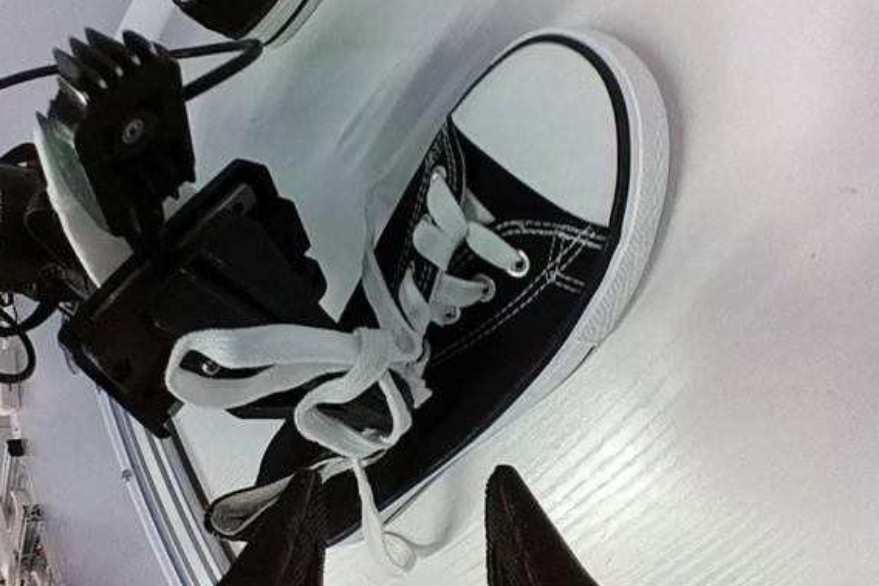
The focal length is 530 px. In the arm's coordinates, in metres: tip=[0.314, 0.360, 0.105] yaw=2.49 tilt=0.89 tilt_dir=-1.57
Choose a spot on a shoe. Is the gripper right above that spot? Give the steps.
Shoe: pixel (505, 265)
Going straight down, the gripper lands at: (588, 407)
Offset right in the picture ≈ -0.014 m
Offset up in the picture ≈ 0.050 m
Picture right, in the arm's axes = (cos(yaw), sin(yaw)) = (cos(2.49), sin(2.49)) = (-0.795, 0.606)
Picture up, in the arm's axes = (-sin(yaw), cos(yaw)) = (-0.606, -0.795)
Move = offset right * picture right + offset up * picture up = -0.014 * (-0.795, 0.606) + 0.050 * (-0.606, -0.795) = (-0.019, -0.048) m
Target = tip + move = (0.314, 0.360) + (-0.019, -0.048) = (0.295, 0.312) m
Length of the move = sqrt((-0.019)^2 + (-0.048)^2) = 0.052 m
Lined up (within 0.02 m)? 0.052 >= 0.02, so no
